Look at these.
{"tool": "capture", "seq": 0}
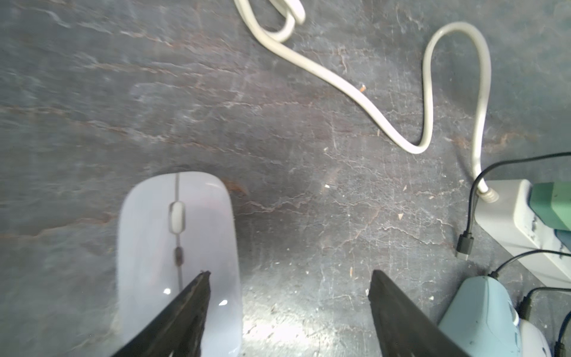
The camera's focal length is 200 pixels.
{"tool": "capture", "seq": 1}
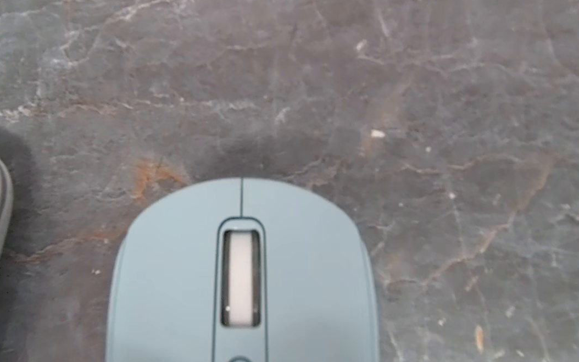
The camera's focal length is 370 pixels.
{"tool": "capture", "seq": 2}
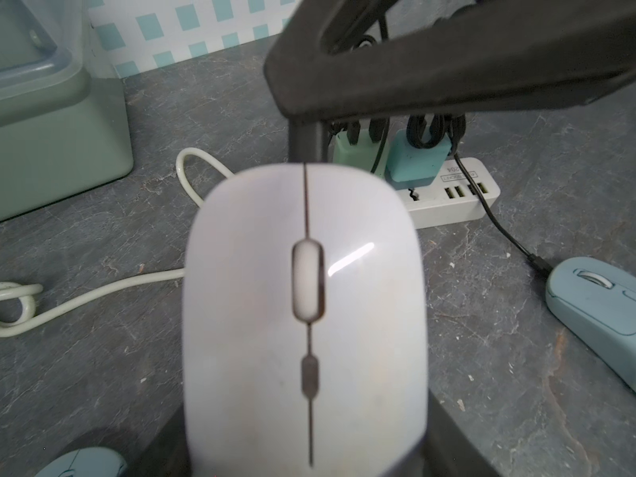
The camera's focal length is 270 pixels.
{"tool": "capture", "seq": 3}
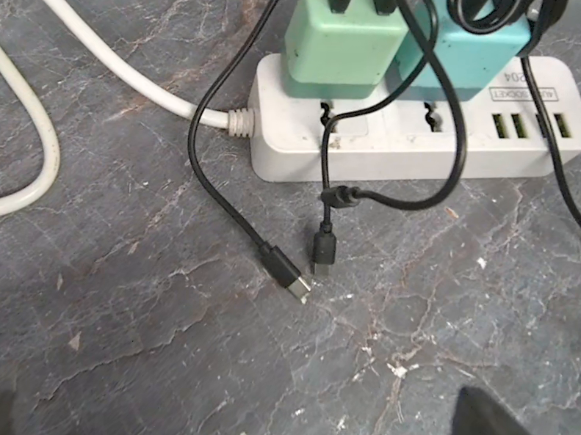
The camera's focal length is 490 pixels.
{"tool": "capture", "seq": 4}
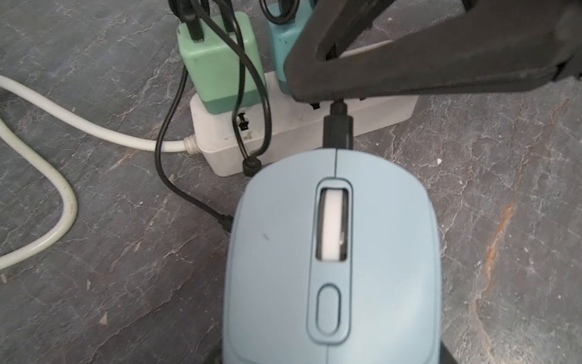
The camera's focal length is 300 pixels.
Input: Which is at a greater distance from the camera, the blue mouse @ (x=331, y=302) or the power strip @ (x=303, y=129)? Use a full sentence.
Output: For the blue mouse @ (x=331, y=302) versus the power strip @ (x=303, y=129), the deeper object is the power strip.
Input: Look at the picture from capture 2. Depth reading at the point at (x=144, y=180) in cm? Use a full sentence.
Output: The distance from the camera to the point at (x=144, y=180) comes out to 28.5 cm.
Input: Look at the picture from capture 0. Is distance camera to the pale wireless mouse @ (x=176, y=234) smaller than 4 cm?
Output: No.
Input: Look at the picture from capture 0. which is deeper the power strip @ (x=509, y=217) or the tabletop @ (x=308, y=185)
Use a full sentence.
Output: Between the power strip @ (x=509, y=217) and the tabletop @ (x=308, y=185), the one lying at greater depth is the power strip.
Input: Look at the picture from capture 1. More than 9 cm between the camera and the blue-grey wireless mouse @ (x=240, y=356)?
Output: No.
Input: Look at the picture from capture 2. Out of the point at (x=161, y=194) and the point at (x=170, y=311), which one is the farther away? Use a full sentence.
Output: Out of the point at (x=161, y=194) and the point at (x=170, y=311), the one further from the camera is the point at (x=161, y=194).
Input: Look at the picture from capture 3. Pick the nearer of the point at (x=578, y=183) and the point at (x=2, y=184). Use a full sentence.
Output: Of the point at (x=578, y=183) and the point at (x=2, y=184), the shallower in depth is the point at (x=2, y=184).
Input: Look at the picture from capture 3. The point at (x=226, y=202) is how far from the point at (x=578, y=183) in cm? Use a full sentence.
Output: In the real scene, the point at (x=578, y=183) and the point at (x=226, y=202) are separated by 18.2 cm, point to point.
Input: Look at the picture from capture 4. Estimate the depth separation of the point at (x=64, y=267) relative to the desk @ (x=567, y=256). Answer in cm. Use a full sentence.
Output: The additional distance from the camera to the point at (x=64, y=267), beyond the desk @ (x=567, y=256), is 3.5 cm.
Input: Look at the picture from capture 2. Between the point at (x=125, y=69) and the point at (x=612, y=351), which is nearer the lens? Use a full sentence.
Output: In the depth comparison of the point at (x=612, y=351) and the point at (x=125, y=69), the closer one is the point at (x=612, y=351).
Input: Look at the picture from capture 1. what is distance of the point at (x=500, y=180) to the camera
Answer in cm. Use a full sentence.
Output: The z-distance from the camera to the point at (x=500, y=180) is 12.4 cm.
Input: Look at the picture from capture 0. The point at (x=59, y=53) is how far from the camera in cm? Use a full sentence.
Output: From the lens, the point at (x=59, y=53) is about 11.3 cm away.
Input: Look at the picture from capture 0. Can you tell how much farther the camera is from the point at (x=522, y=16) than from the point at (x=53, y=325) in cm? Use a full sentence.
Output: The extra depth of the point at (x=522, y=16) over the point at (x=53, y=325) is 17.6 cm.
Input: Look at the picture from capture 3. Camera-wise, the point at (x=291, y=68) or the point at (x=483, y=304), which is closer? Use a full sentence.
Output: Measured from the camera, the closer of the point at (x=291, y=68) and the point at (x=483, y=304) is the point at (x=291, y=68).
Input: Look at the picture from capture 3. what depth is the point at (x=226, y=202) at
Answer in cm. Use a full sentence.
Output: Along the camera's viewing axis, the point at (x=226, y=202) is 21.8 cm out.
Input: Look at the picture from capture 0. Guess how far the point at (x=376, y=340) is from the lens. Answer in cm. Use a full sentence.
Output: The camera is separated from the point at (x=376, y=340) by 15.7 cm.
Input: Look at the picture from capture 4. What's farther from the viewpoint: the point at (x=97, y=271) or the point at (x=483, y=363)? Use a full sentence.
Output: Checking the point at (x=97, y=271) against the point at (x=483, y=363), the farther from the camera turns out to be the point at (x=97, y=271).
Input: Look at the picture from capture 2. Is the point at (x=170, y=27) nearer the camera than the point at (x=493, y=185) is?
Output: No.
